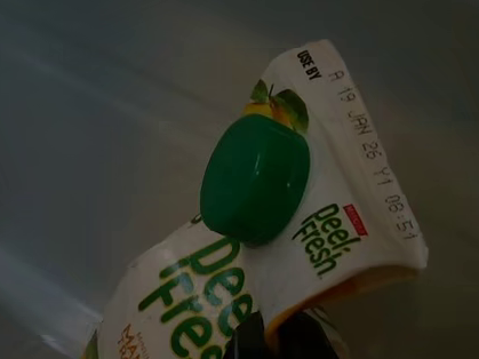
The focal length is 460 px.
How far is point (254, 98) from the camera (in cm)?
10.8
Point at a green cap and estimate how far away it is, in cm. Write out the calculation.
Location: (253, 185)
Opposite edges: (232, 237), (278, 122)
Apparent span = sqrt((278 - 232)**2 + (237 - 122)**2) = 124 px
True span ~ 2.5 cm
Depth = focal length * true span / apparent span = 460 * 2.5 / 124 = 9.3 cm
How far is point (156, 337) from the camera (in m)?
0.124
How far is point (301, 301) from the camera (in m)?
0.083
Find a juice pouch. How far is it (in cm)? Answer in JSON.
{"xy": [350, 240], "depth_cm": 8.0}
